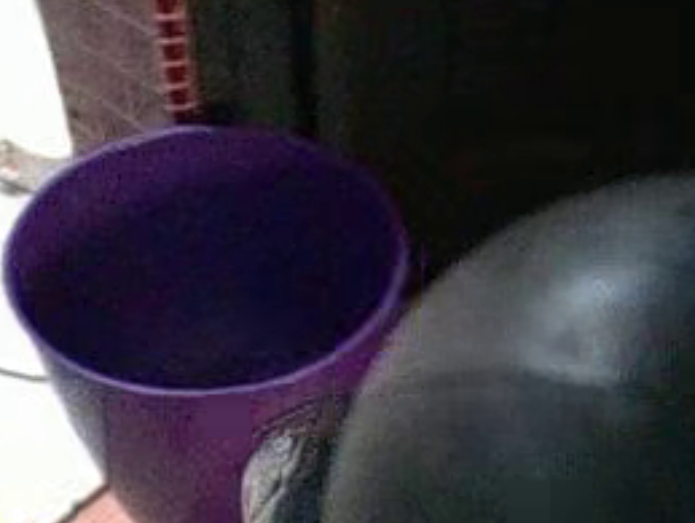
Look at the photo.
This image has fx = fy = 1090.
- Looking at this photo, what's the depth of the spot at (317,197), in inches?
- 34.0 inches.
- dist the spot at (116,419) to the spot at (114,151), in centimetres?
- 21.8 centimetres.
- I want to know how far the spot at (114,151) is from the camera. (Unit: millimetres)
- 842 millimetres.
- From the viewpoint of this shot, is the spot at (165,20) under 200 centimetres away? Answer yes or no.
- Yes.
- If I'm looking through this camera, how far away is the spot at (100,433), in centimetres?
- 75.0 centimetres.
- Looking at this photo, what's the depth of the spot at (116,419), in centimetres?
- 73.0 centimetres.
